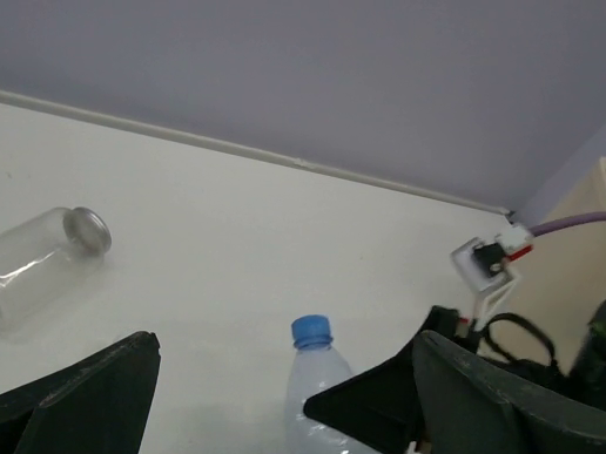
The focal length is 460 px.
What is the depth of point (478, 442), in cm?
9.7
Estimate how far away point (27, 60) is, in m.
0.60
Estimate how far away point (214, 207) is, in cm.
62.5
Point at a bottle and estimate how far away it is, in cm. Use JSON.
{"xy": [12, 275], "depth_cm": 40.1}
